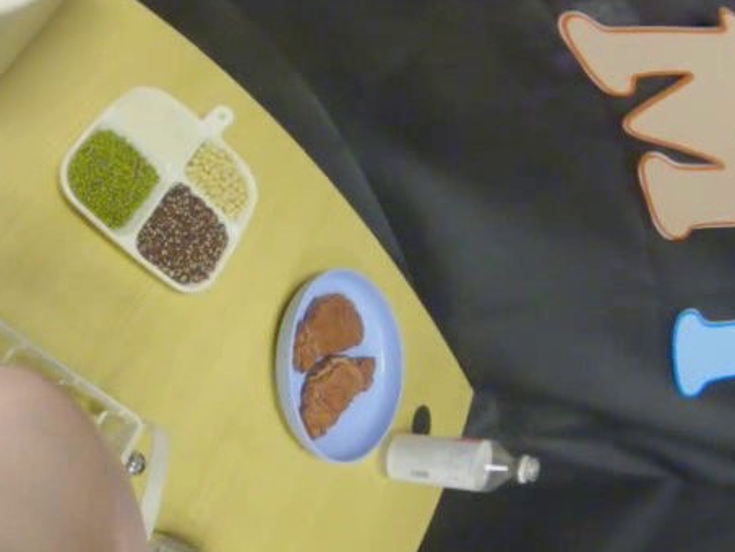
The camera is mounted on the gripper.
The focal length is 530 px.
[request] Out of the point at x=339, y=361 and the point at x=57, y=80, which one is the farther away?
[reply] The point at x=339, y=361.
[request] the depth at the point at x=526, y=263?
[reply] 80.0cm.
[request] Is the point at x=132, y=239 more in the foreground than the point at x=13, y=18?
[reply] No.
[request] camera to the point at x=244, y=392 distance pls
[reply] 46.5cm.
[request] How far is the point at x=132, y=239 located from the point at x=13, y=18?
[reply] 23.0cm.
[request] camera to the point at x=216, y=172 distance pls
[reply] 48.1cm.
